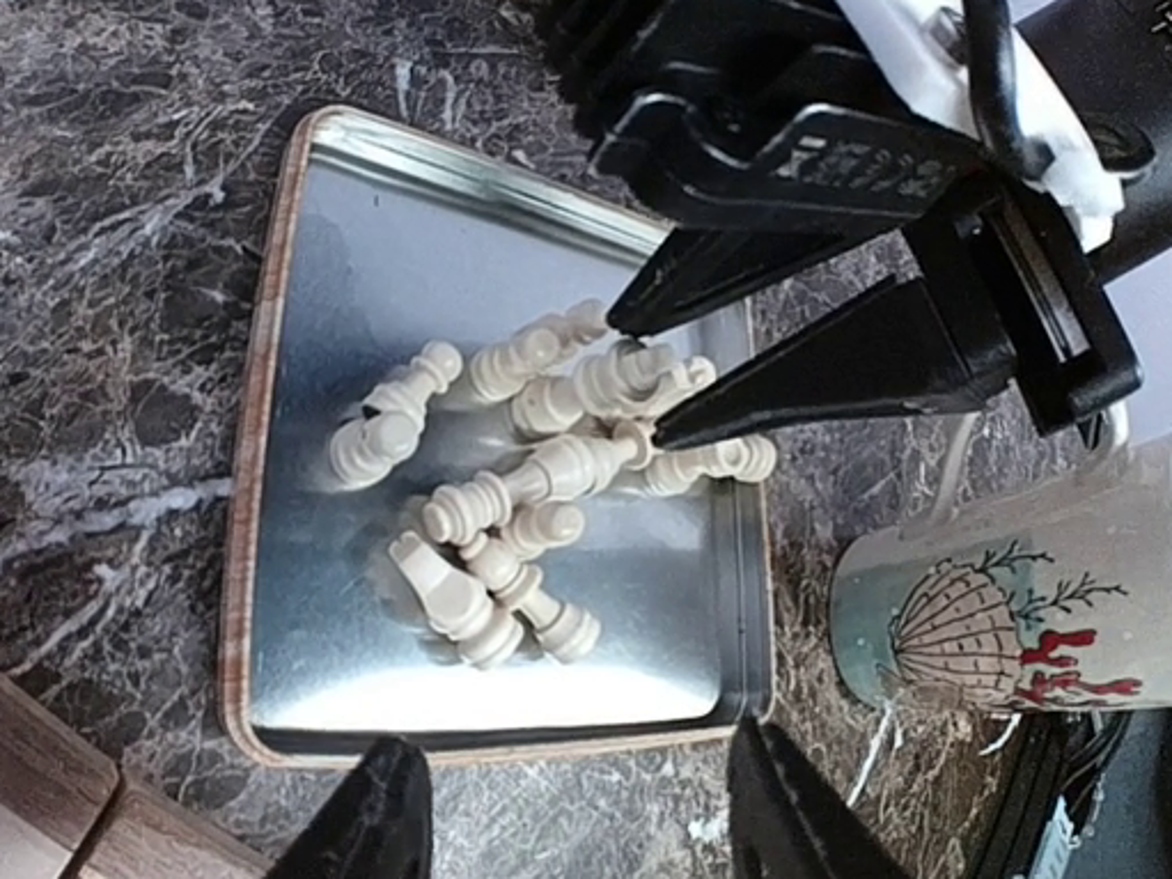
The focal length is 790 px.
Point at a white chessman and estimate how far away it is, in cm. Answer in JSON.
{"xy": [462, 611], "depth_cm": 18.0}
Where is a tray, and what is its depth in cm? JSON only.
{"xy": [407, 242], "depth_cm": 22.0}
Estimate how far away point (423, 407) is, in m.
0.192
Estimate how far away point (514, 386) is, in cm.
21.9
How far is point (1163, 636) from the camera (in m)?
0.171
